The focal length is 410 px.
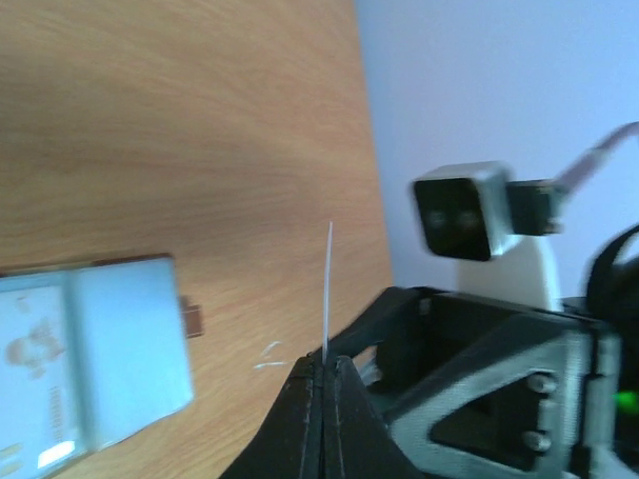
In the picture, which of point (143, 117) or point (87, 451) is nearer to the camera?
point (87, 451)

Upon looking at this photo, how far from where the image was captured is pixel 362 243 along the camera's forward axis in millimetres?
594

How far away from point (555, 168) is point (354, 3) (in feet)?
1.40

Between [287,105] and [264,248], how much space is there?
6.79 inches

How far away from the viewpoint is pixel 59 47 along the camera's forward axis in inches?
9.15

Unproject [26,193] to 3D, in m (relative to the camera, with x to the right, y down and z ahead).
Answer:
(-0.150, -0.024, 0.209)

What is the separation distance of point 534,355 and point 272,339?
0.27m

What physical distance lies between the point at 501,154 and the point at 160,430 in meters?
0.60

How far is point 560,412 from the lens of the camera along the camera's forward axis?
14.7 centimetres

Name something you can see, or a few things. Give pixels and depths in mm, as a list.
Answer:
- card holder [82, 363]: 213 mm

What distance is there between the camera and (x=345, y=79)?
0.62 meters

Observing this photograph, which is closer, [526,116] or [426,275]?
[526,116]

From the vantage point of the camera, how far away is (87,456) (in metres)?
0.22

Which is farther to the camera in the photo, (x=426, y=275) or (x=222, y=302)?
(x=426, y=275)

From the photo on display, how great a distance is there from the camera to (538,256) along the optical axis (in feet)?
0.60

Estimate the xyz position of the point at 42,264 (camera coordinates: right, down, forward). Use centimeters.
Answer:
(-14.3, 1.3, 21.2)

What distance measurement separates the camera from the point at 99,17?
257 millimetres

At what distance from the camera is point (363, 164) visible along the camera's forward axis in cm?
63.7
